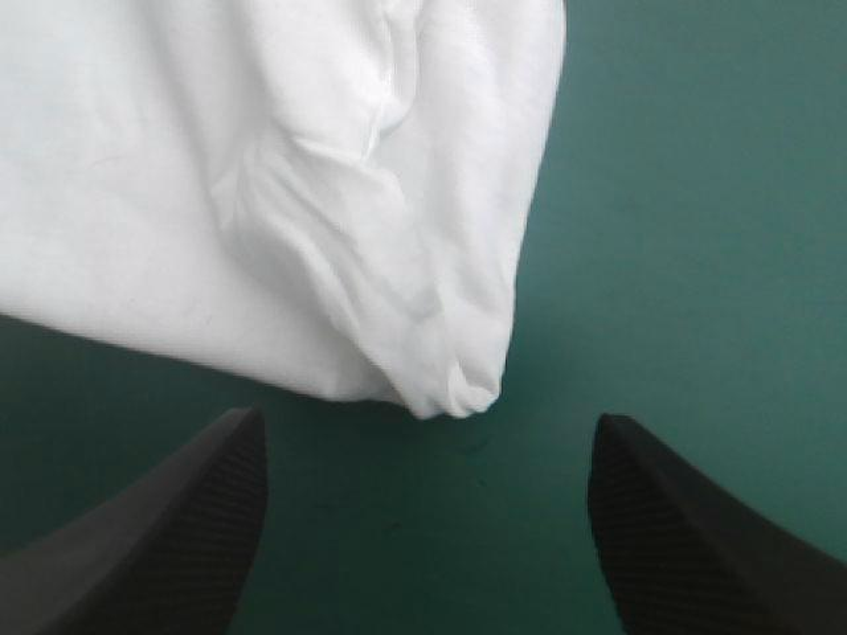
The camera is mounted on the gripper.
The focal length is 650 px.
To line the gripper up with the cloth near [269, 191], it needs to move 3.9 centimeters left.
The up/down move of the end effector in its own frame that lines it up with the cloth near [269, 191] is 3.8 centimeters up.
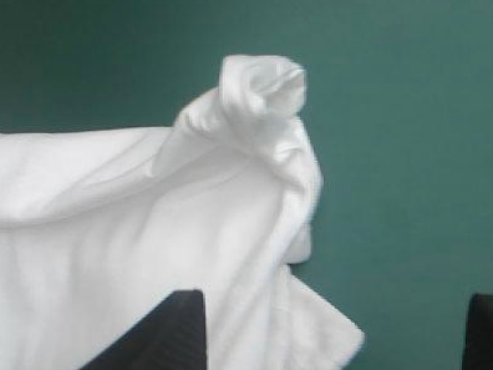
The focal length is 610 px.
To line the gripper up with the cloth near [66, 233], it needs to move 10.8 centimeters left.
